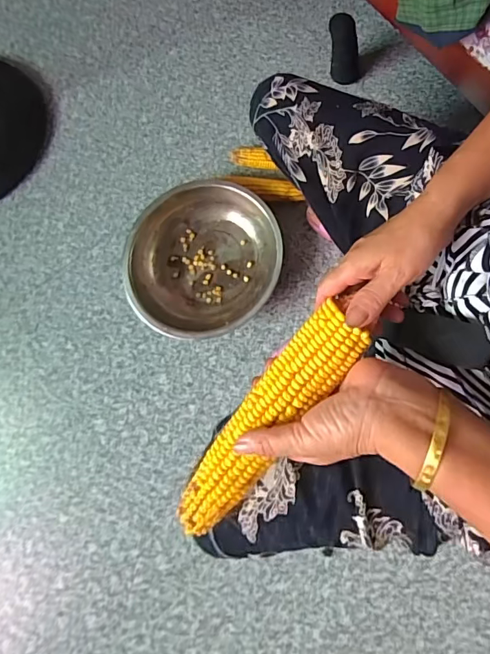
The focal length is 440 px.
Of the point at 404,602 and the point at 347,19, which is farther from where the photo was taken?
the point at 404,602

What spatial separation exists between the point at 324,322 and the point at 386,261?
0.225 ft

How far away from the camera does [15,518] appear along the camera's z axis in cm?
100.2

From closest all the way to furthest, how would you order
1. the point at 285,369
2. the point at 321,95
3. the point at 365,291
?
the point at 365,291, the point at 285,369, the point at 321,95

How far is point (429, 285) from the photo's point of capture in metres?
0.372

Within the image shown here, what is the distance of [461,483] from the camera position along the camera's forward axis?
0.962 ft

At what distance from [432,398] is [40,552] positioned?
0.854 m

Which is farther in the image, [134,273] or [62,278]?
[62,278]

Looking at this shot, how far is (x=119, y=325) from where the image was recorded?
0.964 metres

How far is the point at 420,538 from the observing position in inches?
18.68

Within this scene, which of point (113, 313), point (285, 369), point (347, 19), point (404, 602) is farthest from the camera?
point (113, 313)

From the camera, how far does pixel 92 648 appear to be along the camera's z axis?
3.191ft

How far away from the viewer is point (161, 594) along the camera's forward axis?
945 mm

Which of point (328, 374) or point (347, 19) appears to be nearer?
point (328, 374)

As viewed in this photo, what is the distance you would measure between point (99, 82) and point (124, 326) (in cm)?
54.2

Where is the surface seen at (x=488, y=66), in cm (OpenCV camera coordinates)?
(38.0, -40.1, 55.2)

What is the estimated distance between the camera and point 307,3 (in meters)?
0.884

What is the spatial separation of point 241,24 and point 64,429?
0.895 m

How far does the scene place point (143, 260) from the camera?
897 millimetres

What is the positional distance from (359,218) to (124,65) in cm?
77.0

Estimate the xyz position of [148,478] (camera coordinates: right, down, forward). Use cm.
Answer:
(-14.0, 22.3, 95.0)

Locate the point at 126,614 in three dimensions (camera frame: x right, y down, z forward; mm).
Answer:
(-156, 412, 960)

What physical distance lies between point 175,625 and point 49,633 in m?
0.201
